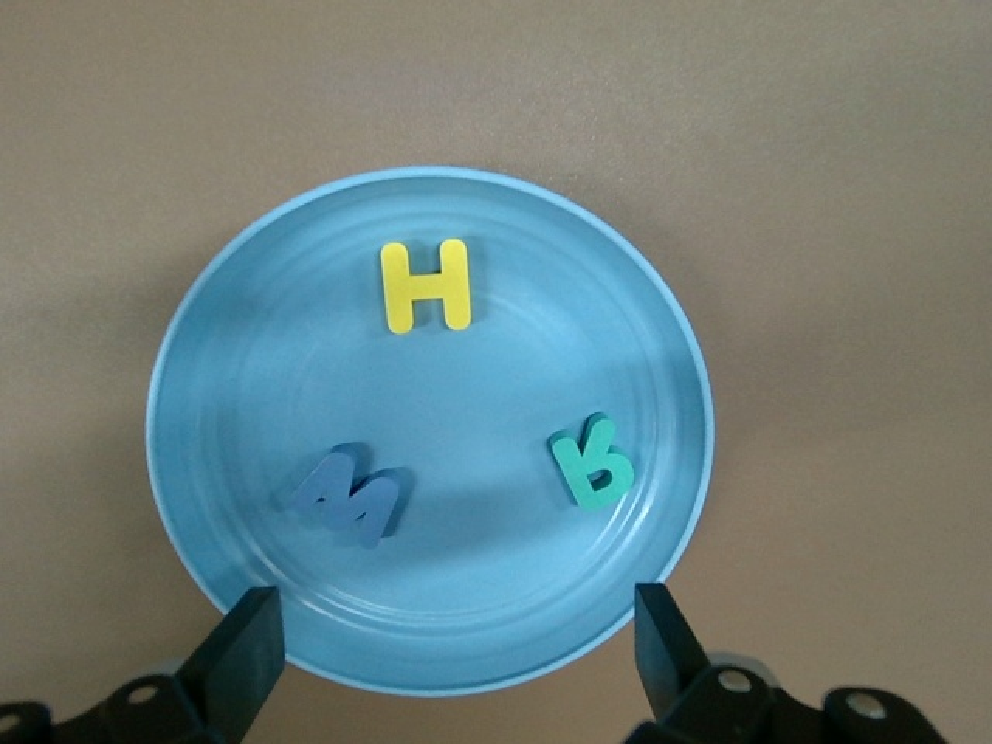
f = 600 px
How far must I translate sideways so my jaws align with the blue plate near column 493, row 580 in metres? Return JSON. Count right as positive. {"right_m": 0.009}
Tell me the along-axis distance from the gripper's tips to the blue plate. Answer in metres. Return JSON. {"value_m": 0.077}
